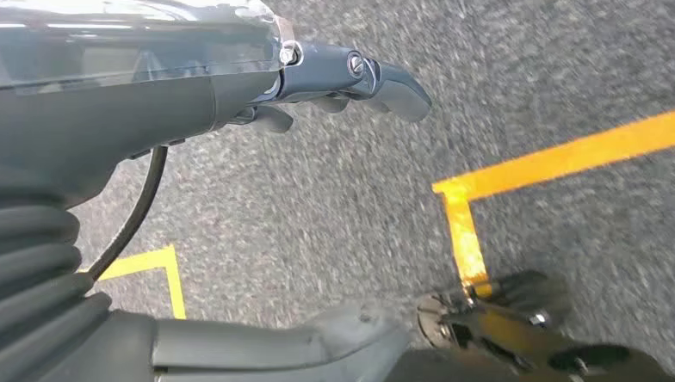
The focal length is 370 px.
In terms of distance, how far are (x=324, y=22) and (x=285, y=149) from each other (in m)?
0.243

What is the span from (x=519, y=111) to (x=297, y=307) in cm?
49.8

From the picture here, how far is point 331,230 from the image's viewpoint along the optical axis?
0.667 meters

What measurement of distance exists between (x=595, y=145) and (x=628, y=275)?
168 millimetres

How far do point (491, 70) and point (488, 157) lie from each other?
126 mm

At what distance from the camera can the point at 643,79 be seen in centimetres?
46.1

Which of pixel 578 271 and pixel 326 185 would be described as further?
pixel 326 185

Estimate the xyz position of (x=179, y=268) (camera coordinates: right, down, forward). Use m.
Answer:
(-0.369, 0.183, 0.861)

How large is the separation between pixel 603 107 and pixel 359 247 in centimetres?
39.8

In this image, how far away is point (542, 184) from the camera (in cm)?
50.9

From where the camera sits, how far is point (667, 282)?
441 mm

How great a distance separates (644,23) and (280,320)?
714 millimetres

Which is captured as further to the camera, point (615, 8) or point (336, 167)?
point (336, 167)

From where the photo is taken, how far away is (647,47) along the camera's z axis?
1.509 feet

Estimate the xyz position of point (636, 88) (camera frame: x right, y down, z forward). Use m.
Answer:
(0.370, -0.127, 0.464)

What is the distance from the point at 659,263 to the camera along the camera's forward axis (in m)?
0.445

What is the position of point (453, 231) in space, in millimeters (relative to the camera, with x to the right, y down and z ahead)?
(175, 62, 563)

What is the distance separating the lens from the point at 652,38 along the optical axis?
18.05 inches

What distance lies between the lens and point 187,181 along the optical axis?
85.8cm

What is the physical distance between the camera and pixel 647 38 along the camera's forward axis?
461 mm

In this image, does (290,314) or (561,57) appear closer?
(561,57)
